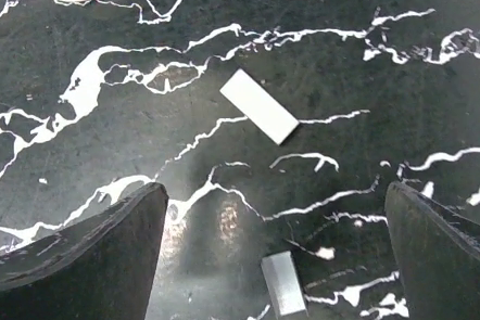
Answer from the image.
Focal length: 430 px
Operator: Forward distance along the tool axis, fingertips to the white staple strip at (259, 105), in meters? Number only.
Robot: 0.040
